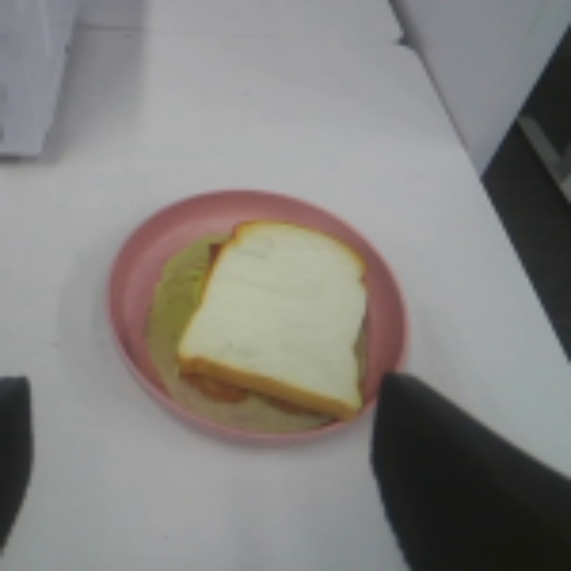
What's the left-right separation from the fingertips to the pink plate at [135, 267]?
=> Estimate: 4.4 cm left.
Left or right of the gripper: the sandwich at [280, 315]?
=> Easy: right.
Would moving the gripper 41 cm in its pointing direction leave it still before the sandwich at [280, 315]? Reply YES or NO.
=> NO
